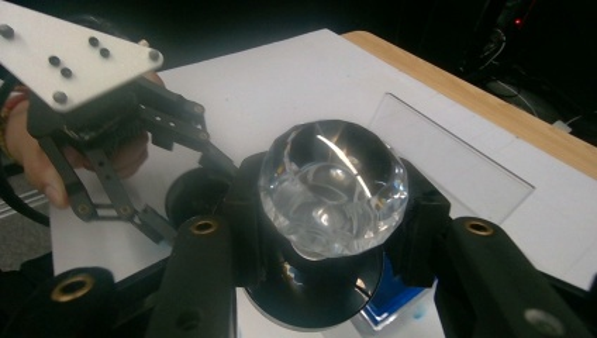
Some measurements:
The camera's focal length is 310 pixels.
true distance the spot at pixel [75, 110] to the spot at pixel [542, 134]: 20.5 inches
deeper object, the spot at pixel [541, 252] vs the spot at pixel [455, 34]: the spot at pixel [455, 34]
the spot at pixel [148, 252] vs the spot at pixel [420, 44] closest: the spot at pixel [148, 252]
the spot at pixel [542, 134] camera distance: 16.2 inches
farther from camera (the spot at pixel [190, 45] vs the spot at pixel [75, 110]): the spot at pixel [190, 45]
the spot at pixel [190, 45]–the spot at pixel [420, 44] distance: 42.6 inches
